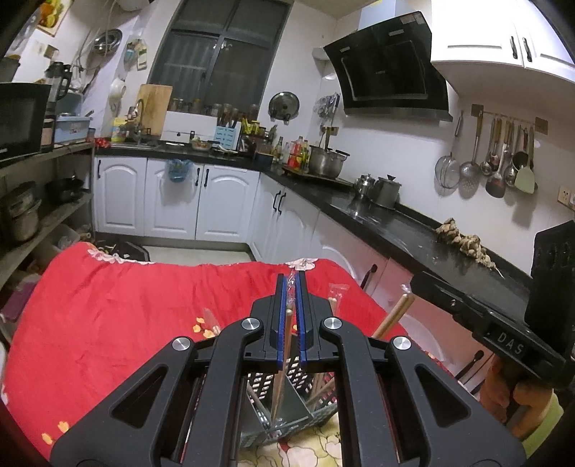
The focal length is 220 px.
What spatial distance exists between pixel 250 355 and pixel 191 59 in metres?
2.427

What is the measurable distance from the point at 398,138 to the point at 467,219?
2.119ft

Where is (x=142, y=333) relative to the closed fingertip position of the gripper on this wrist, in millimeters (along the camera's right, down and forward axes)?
(-237, 136, 145)

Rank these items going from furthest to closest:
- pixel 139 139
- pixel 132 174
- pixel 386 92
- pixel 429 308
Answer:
1. pixel 139 139
2. pixel 132 174
3. pixel 386 92
4. pixel 429 308

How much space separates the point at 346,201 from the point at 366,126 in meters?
0.816

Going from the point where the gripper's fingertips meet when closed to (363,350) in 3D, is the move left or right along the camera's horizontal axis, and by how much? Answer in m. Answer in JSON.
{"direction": "right", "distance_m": 0.025}

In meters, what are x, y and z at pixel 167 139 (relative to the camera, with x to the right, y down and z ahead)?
(-1.066, -0.793, 1.649)

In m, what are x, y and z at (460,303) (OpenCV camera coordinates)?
(0.117, 0.050, 0.109)

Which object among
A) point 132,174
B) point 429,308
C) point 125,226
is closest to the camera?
point 429,308

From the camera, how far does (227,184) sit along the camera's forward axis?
1.501 metres

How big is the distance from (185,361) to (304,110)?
7.500 feet

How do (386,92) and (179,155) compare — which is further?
(179,155)

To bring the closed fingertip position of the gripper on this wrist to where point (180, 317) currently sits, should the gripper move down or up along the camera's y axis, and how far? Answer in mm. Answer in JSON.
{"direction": "down", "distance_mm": 123}

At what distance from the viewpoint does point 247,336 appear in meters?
0.071

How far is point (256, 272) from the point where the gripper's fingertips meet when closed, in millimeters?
429

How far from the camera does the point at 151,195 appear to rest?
4.318 feet

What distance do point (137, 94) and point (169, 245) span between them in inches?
54.98

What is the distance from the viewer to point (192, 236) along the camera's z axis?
157.2cm

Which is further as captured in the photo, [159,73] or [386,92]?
[159,73]

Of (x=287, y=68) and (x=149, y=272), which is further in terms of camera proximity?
(x=287, y=68)

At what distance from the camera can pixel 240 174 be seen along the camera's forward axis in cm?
151.3

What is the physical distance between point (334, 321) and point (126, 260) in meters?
0.548

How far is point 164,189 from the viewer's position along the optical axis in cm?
133.5

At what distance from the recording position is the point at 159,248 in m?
1.482

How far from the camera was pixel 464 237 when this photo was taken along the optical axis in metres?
0.659

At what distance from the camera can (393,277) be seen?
53.5 centimetres

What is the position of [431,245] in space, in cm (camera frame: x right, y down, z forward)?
(47.1, 5.5, 61.0)
